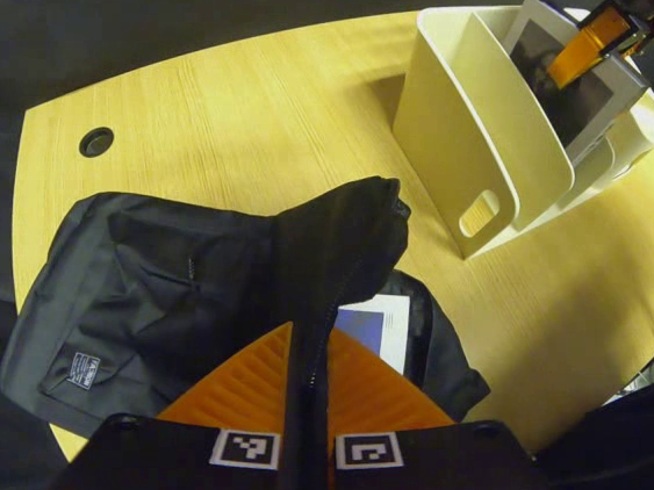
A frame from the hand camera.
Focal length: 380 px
1. Which sits closer to the camera, the surface at <332, 292> or the black schoolbag at <144, 302>, in this frame?
(a) the surface at <332, 292>
(b) the black schoolbag at <144, 302>
a
2. how about the surface at <134, 331>, is it farther than 46cm from the camera
(a) No
(b) Yes
a
3. How far is the surface at <47, 58> away from the black schoolbag at <144, 302>?
(a) 197cm
(b) 44cm
(c) 93cm
b
4. How far is the surface at <530, 13> from where the picture was taken?
(a) 28cm
(b) 42cm
(c) 65cm
a
5. Please tell me the depth of the surface at <205, 395> as seen from the camera.
(a) 10cm
(b) 19cm
a
6. What distance separates the surface at <93, 173> from the camera?
(a) 42cm
(b) 82cm
a
7. How far is the surface at <273, 105> from me, looking through this camera?
(a) 478cm
(b) 47cm
(c) 221cm
(d) 102cm
b
